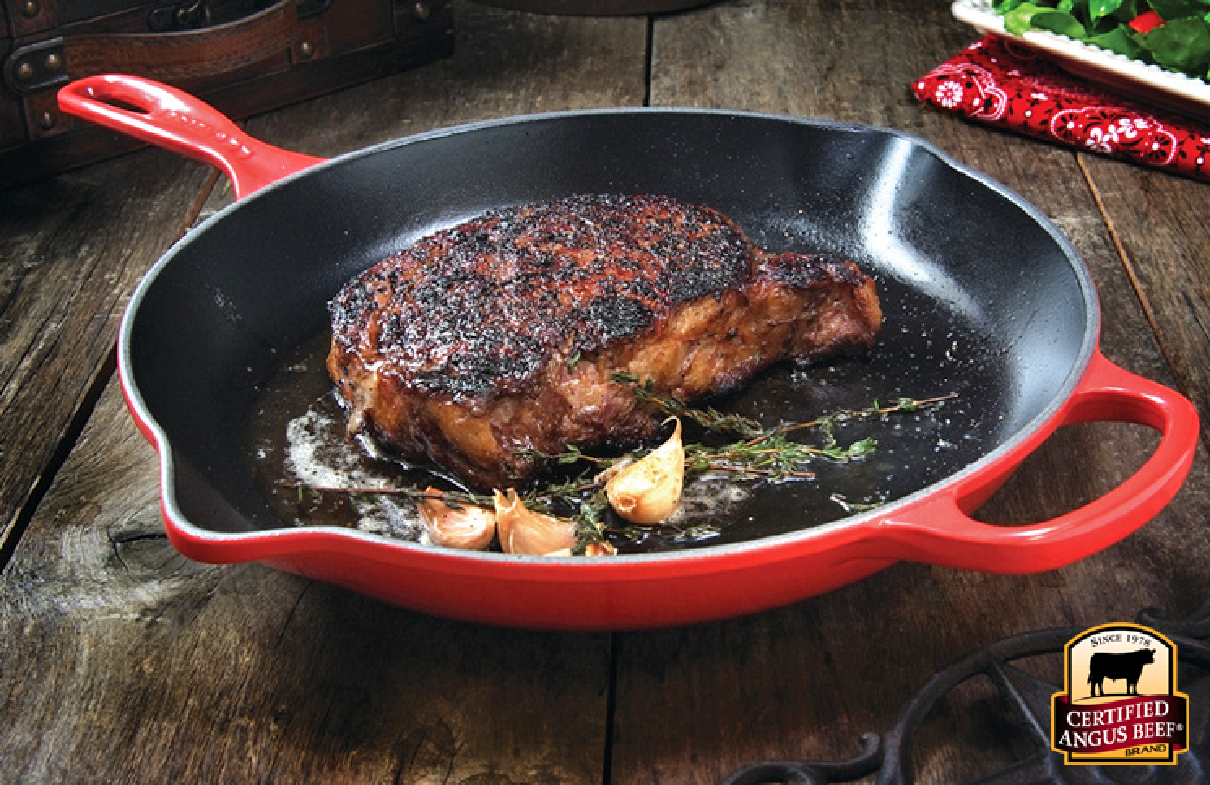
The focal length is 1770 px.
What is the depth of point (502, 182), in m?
0.621
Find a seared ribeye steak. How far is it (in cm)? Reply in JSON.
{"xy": [572, 327], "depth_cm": 49.0}
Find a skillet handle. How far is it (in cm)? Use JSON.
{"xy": [1077, 527], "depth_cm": 40.7}
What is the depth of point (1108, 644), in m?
0.439
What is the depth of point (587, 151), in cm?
62.2
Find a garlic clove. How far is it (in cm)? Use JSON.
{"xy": [650, 483], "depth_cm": 46.2}
